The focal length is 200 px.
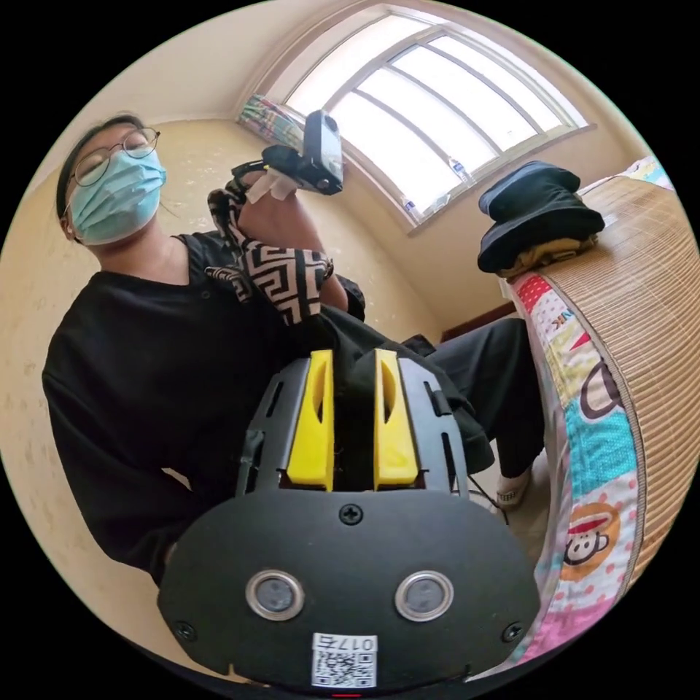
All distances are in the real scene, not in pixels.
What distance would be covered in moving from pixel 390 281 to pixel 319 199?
37.86 inches

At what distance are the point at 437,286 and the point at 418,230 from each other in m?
0.542

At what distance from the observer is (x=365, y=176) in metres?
1.385

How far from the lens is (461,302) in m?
1.752

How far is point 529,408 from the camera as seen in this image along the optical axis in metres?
0.373

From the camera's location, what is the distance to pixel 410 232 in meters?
1.573

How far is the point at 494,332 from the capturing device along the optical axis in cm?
47.5

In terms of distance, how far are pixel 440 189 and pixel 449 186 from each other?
0.088 meters

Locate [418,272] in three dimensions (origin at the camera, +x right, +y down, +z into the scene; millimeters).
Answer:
(650, -795, 1769)

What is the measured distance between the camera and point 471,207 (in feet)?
3.989

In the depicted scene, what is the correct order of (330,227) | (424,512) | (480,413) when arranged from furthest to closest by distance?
(330,227), (480,413), (424,512)

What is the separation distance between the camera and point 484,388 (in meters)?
0.406

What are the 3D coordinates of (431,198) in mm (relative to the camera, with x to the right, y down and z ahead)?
(726, -1406, 1416)

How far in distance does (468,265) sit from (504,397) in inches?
62.83

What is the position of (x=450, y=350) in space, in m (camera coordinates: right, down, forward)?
(0.266, -0.018, 0.504)

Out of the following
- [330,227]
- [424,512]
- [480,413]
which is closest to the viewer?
[424,512]

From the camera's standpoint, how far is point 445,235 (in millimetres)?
1465

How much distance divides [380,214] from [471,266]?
93.3 cm

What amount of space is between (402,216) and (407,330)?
1018mm

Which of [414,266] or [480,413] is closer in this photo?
[480,413]

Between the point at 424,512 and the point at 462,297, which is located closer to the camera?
the point at 424,512

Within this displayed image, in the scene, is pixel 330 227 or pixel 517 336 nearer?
pixel 517 336

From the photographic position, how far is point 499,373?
0.408 metres
